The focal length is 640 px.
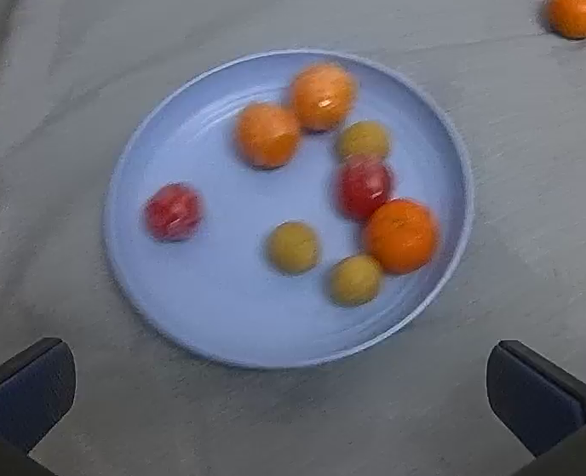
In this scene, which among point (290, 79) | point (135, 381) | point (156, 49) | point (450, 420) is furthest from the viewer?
point (156, 49)

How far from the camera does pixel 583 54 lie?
381 millimetres

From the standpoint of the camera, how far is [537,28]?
396 mm

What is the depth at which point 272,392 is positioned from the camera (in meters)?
0.31

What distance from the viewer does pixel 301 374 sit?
1.031ft

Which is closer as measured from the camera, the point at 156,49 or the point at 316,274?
the point at 316,274

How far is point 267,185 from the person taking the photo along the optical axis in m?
0.36

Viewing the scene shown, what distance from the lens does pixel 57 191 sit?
1.246 feet

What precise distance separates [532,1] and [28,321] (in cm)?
39.5

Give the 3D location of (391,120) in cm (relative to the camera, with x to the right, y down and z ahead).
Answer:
(5.8, -6.8, 36.3)

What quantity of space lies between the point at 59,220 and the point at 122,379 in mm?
111

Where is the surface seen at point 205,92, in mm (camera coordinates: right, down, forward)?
(-54, -90, 382)

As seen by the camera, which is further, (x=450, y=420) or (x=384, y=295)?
(x=384, y=295)

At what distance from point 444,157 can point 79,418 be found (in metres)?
0.24

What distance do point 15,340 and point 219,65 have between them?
0.20 m

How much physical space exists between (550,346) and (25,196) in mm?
322

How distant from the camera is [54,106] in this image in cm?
41.8

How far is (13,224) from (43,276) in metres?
0.05

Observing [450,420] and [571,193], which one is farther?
[571,193]

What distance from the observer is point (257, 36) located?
0.42 m

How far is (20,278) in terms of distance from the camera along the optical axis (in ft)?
1.16

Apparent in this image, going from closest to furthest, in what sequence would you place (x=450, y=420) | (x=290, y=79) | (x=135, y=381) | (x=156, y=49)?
1. (x=450, y=420)
2. (x=135, y=381)
3. (x=290, y=79)
4. (x=156, y=49)

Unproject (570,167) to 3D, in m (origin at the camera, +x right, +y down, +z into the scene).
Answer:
(0.162, -0.039, 0.345)
